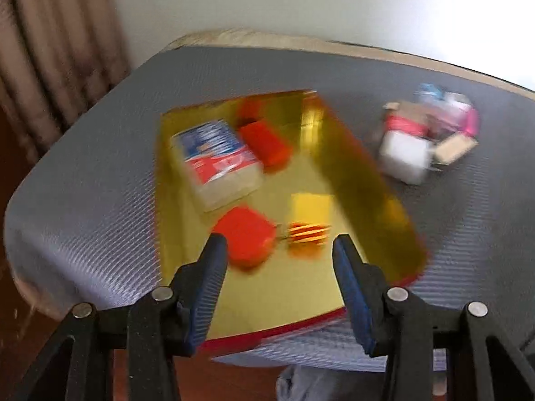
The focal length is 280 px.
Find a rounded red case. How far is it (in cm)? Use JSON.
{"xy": [248, 236], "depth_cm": 21.2}
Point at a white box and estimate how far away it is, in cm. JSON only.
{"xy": [405, 153], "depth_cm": 26.8}
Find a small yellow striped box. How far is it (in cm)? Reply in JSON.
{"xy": [309, 220], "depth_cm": 20.8}
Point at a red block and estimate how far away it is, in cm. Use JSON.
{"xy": [266, 144], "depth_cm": 29.2}
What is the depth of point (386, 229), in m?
0.207
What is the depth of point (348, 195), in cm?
25.4
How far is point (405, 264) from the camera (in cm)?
18.2
